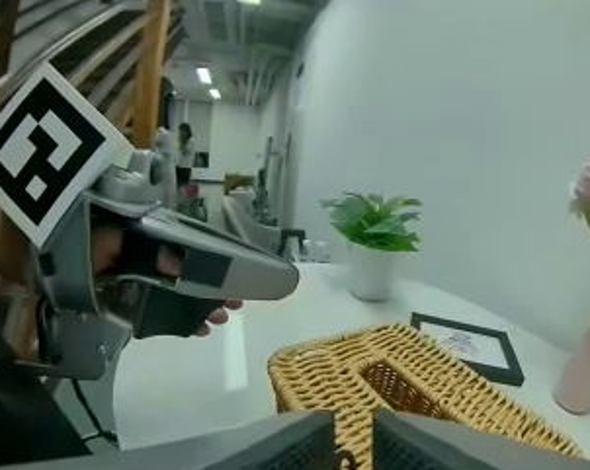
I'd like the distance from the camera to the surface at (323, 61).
From the viewpoint of this photo, the surface at (323, 61) is 206.3 centimeters away.
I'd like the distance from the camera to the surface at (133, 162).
From the viewpoint of this photo, the surface at (133, 162) is 18.1 centimeters away.
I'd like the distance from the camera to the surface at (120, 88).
From the viewpoint of this photo, the surface at (120, 88) is 205.8 centimeters away.
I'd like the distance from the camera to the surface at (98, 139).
From the viewpoint of this photo, the surface at (98, 139) is 12.4 centimeters away.
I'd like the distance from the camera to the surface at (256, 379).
From the viewpoint of this photo, the surface at (256, 379) is 30.4 centimeters away.
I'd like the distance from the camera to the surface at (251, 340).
From the viewpoint of this photo, the surface at (251, 340) is 37.2 centimeters away.
